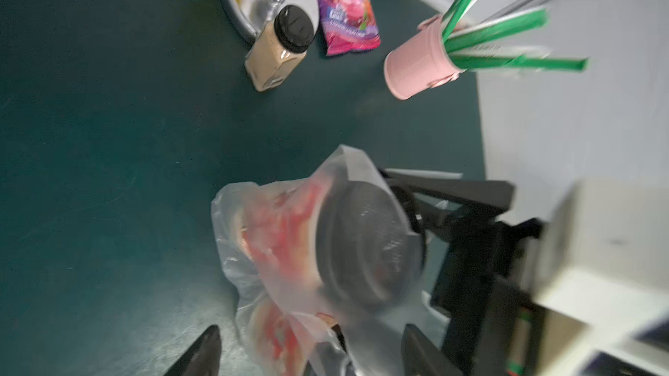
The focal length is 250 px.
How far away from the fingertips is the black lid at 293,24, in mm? 275 millimeters.
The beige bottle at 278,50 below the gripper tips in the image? No.
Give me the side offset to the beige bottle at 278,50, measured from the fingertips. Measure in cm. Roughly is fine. 3 centimeters left, roughly.
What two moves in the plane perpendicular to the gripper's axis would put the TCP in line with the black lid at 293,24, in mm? Shift 18 millimeters left and 126 millimeters up.
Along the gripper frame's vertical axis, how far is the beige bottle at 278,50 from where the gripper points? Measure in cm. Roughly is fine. You'd move 10 centimeters up.
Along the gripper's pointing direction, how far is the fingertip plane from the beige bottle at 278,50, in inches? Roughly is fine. Looks like 10 inches.
